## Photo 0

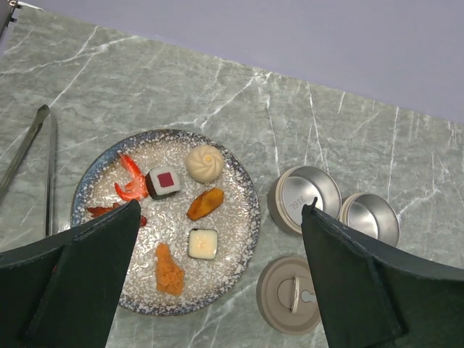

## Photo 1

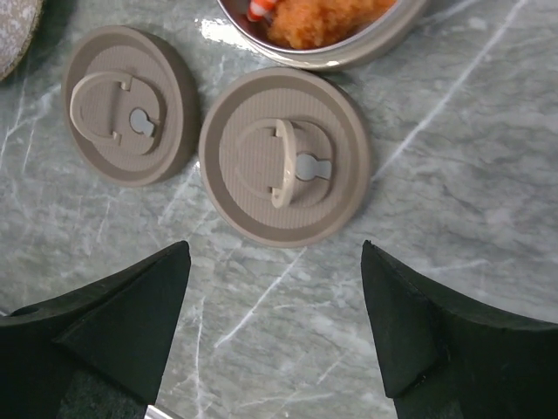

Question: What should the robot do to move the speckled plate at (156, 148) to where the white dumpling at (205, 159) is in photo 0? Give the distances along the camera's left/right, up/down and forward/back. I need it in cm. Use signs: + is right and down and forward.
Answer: +7.8, +1.9, -1.8

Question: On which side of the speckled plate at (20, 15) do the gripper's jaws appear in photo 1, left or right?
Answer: right

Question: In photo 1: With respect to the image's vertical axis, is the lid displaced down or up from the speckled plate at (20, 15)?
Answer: down

